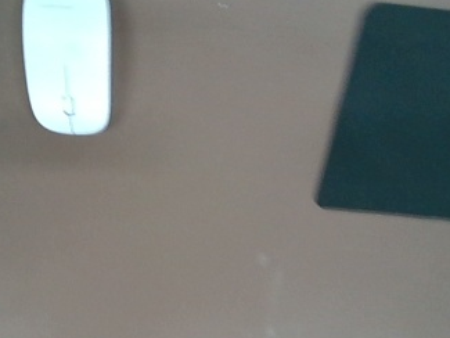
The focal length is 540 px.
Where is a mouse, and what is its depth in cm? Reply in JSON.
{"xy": [68, 22], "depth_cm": 35.9}
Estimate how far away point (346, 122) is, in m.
0.406
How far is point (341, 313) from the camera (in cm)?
50.5
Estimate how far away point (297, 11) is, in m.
0.366
